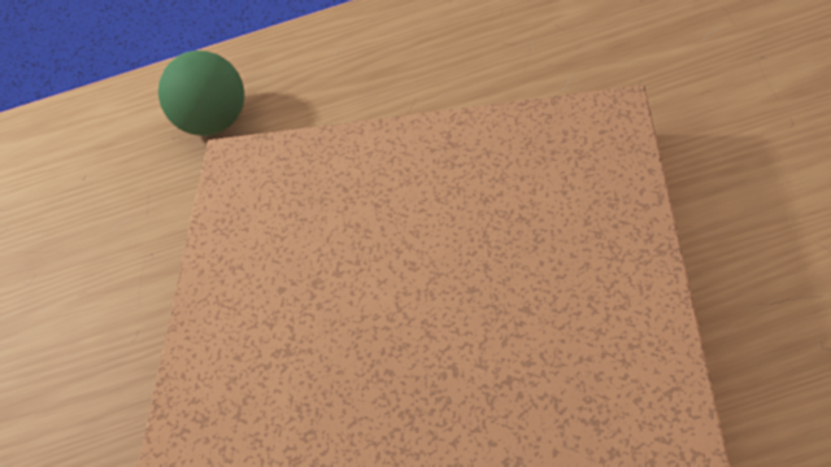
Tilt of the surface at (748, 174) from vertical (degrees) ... 90
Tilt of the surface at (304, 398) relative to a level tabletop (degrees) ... 0
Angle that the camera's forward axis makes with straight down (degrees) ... 39
